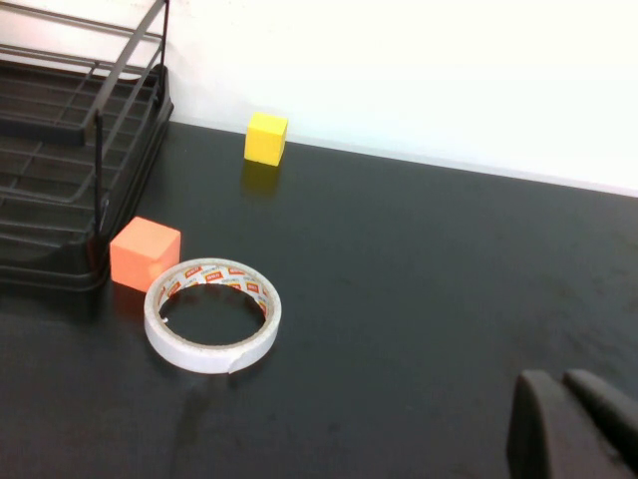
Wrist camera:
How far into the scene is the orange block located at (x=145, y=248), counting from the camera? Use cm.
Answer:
43.3 centimetres
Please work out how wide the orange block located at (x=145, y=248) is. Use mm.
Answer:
46 millimetres
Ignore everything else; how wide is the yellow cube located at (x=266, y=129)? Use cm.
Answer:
3.8 centimetres
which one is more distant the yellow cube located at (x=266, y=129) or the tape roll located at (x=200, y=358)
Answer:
the yellow cube
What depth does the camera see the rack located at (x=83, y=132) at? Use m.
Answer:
0.355 metres
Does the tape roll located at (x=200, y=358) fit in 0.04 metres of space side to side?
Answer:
no
